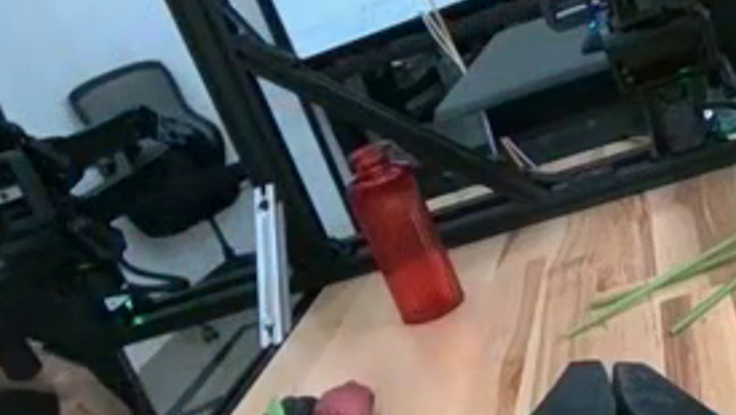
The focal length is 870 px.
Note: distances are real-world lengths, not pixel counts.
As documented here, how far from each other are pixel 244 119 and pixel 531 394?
0.417 m

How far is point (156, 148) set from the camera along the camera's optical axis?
107.9 centimetres

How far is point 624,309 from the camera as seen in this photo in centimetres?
53.7

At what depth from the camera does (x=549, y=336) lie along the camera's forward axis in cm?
54.6

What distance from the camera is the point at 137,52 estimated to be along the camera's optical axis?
364.9 cm

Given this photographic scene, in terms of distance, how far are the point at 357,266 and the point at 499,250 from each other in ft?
0.505

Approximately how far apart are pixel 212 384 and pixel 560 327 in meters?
0.324

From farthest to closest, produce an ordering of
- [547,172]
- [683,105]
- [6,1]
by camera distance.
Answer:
[6,1]
[547,172]
[683,105]

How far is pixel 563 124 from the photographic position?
1.070 m

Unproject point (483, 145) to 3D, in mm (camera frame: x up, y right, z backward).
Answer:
(73, 140, -1038)

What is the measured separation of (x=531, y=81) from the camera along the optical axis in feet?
3.484

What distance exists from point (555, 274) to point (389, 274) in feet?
0.407

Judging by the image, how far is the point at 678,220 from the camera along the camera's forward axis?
0.632m

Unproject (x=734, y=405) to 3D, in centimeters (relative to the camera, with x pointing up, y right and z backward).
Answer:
(-9.6, 17.6, -39.2)

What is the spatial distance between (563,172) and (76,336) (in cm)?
50.4

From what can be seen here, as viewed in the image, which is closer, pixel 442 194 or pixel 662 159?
pixel 662 159

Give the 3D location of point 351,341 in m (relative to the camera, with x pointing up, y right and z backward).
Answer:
(-0.103, -0.010, -0.681)

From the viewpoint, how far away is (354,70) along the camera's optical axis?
140.74 inches

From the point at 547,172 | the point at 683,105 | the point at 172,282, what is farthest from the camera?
the point at 172,282

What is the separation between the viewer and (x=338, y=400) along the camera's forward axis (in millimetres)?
527

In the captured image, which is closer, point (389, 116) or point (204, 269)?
point (389, 116)

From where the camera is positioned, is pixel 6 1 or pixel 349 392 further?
pixel 6 1

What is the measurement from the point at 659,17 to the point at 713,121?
0.122m
